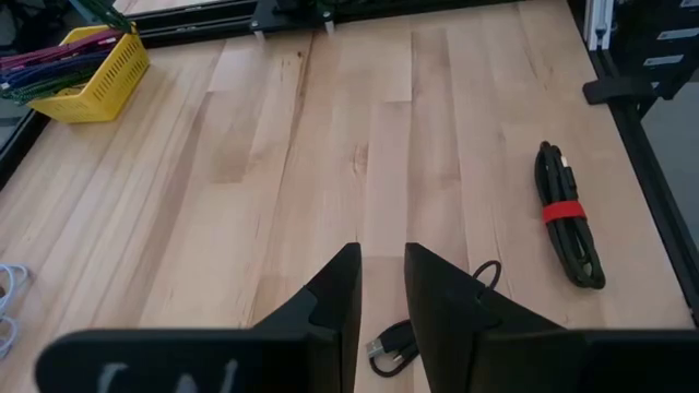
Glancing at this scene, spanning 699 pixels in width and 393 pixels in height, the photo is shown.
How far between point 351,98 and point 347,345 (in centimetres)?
38.4

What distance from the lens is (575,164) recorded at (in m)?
0.33

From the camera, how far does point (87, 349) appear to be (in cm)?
3.5

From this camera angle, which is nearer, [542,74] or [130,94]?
[542,74]

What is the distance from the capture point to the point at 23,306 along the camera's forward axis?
0.36 m

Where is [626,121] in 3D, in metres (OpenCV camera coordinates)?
(0.266, -0.076, 0.339)

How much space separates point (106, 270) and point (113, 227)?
51 mm

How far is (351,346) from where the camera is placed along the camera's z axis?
7.5cm

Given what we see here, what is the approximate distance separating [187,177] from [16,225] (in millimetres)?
218

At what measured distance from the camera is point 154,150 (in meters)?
0.44

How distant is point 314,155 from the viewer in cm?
38.8

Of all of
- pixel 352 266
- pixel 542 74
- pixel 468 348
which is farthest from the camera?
pixel 542 74

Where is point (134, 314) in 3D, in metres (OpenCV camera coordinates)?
(-0.205, 0.109, 0.330)

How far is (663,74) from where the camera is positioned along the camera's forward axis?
0.52 metres

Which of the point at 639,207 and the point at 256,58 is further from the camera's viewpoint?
the point at 256,58

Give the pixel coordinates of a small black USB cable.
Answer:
[390,348]

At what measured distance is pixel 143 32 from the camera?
1.845 ft

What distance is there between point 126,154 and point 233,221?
0.656 feet
